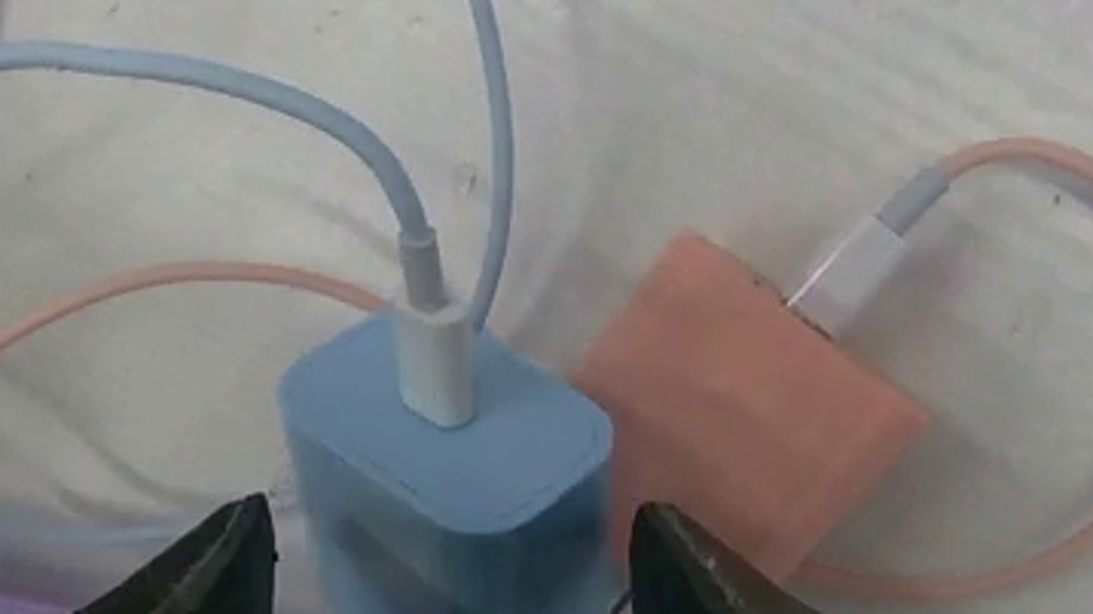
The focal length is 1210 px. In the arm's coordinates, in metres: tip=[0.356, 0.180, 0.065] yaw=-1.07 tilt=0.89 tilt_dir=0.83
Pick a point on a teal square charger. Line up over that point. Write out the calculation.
Teal square charger: pixel (459, 536)
Where the gripper would land: (449, 530)
Error right in the picture ≈ 0.008 m
Error up in the picture ≈ 0.004 m
Picture right, in the arm's axes = (cos(yaw), sin(yaw)) = (cos(-1.07), sin(-1.07)) = (0.480, -0.877)
Picture up, in the arm's axes = (-sin(yaw), cos(yaw)) = (0.877, 0.480)
Move = error right × picture right + error up × picture up = 0.008 × (0.480, -0.877) + 0.004 × (0.877, 0.480) = (0.007, -0.005) m
New position = tip + move = (0.356, 0.180) + (0.007, -0.005) = (0.363, 0.175) m
Length of the move = √(0.007² + (-0.005)²) = 0.009 m
Lined up already (within 0.02 m)? 0.009 < 0.02, so yes
